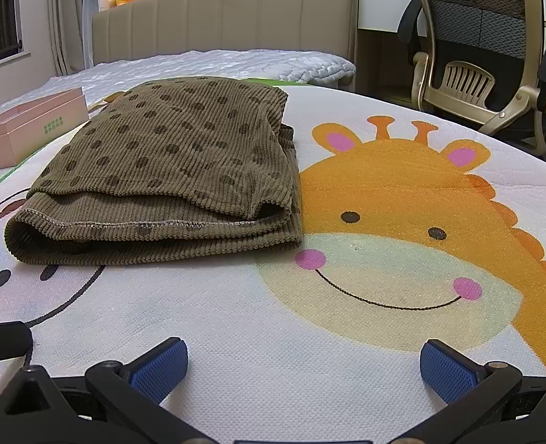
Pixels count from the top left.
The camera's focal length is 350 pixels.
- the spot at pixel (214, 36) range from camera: 135.8 cm
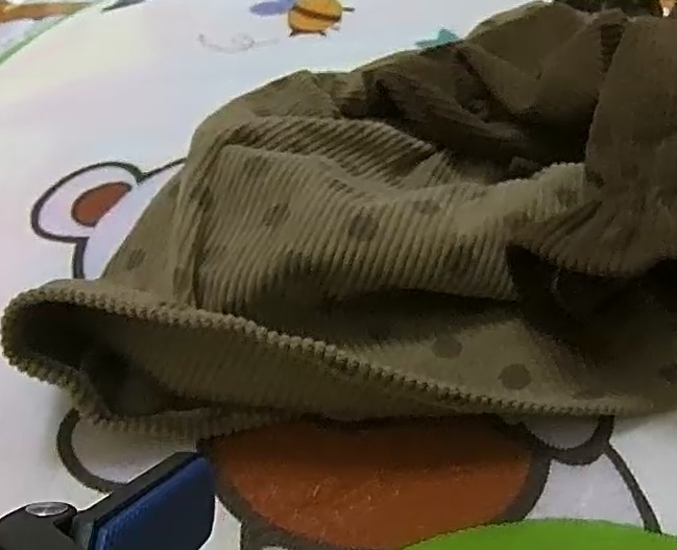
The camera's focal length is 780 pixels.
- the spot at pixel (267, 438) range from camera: 22.0 cm
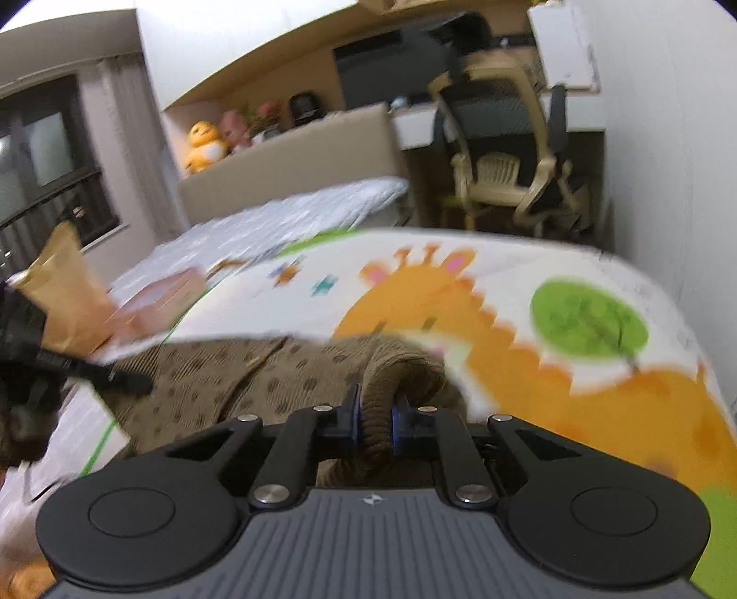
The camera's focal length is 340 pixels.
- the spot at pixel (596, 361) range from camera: 27.2 cm
